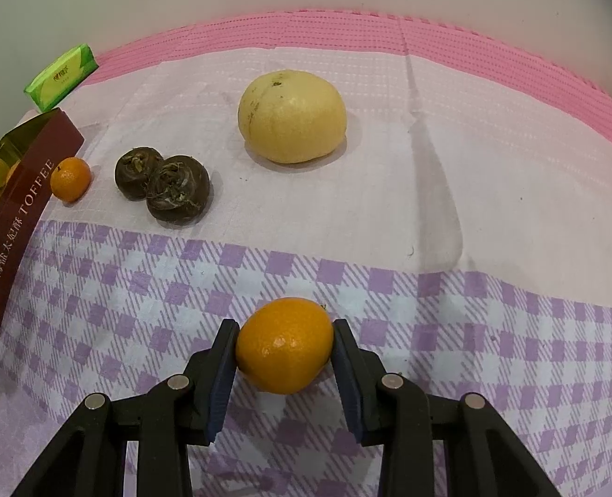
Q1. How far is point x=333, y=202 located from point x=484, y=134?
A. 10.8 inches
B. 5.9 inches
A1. B

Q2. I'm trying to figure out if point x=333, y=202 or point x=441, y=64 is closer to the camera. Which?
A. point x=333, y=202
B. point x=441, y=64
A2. A

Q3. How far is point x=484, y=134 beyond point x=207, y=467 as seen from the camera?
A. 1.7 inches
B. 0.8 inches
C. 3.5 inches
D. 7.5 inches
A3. C

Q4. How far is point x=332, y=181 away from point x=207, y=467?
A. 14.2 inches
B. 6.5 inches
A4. B

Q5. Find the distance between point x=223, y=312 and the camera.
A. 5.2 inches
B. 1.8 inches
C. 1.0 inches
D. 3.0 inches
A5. A

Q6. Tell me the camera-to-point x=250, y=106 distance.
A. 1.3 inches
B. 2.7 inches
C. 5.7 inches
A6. C

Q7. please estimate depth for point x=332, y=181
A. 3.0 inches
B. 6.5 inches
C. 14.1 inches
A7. B

